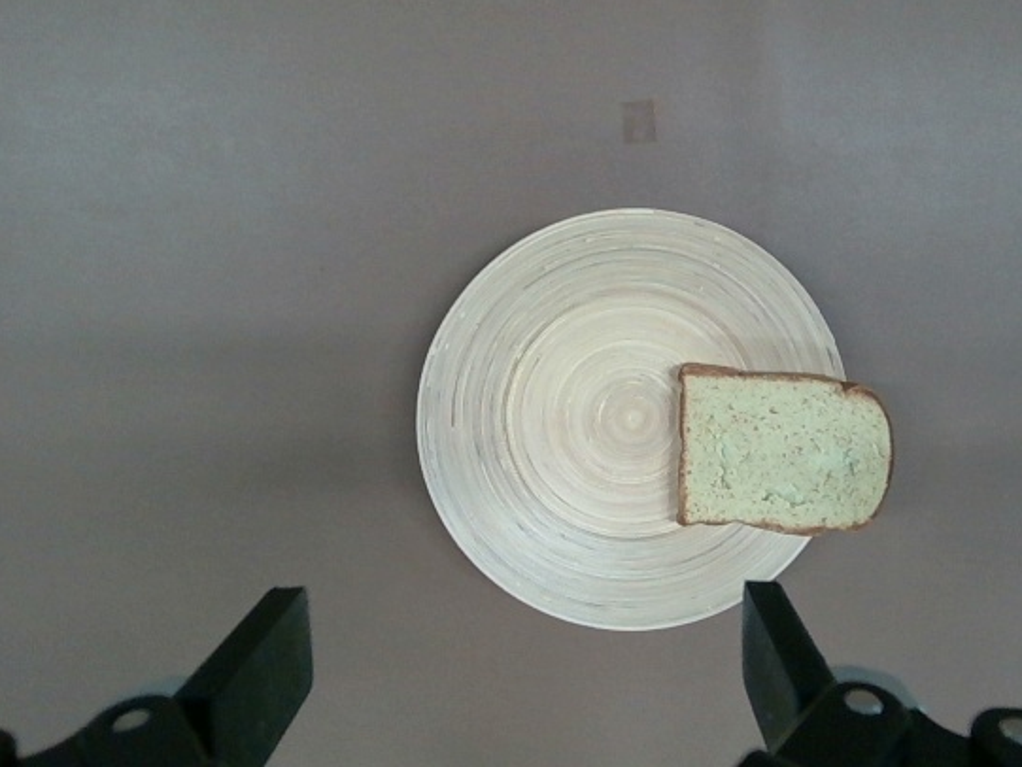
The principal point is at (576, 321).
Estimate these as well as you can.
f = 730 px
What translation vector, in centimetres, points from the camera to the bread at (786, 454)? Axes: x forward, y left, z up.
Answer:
(49.7, -14.3, -9.0)
